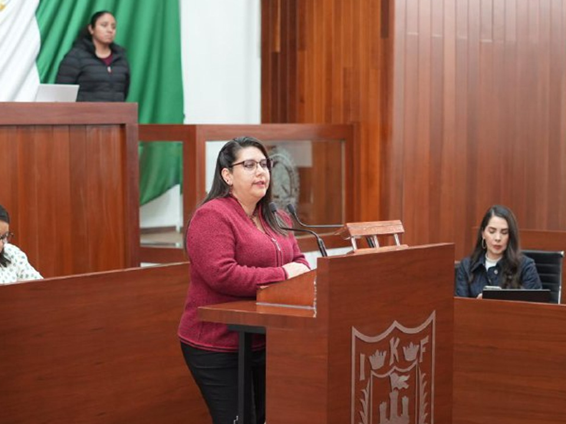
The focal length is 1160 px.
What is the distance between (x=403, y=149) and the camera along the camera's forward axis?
8765 millimetres

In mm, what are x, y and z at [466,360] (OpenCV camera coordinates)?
(791, 641, 5019)

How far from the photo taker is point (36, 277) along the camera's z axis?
5199mm

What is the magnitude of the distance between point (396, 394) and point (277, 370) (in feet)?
1.46

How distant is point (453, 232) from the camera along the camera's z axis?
9.12m

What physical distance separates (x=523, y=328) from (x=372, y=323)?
1527 mm

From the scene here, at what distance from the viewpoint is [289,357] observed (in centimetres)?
337

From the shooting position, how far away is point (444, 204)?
9.04 metres

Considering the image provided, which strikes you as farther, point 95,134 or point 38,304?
point 95,134

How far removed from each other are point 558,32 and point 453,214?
1.87m

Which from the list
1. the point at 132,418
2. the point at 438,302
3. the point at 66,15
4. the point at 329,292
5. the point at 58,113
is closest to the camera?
the point at 329,292

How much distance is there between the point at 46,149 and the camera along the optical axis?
605 cm

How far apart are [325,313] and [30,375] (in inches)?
56.8

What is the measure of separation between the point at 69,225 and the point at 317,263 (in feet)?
10.1

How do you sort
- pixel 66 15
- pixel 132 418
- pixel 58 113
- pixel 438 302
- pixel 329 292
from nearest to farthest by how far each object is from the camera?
pixel 329 292 → pixel 438 302 → pixel 132 418 → pixel 58 113 → pixel 66 15

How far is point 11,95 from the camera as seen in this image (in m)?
7.98

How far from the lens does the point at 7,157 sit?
5.87 metres

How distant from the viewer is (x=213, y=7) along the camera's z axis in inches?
370

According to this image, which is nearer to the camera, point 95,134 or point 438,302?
point 438,302

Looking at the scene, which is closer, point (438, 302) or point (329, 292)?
point (329, 292)

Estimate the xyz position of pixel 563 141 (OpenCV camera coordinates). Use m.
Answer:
(2.35, -0.59, 9.77)

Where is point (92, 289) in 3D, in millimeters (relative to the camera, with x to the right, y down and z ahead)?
(-752, 306, 4562)

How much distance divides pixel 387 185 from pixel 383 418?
17.1ft
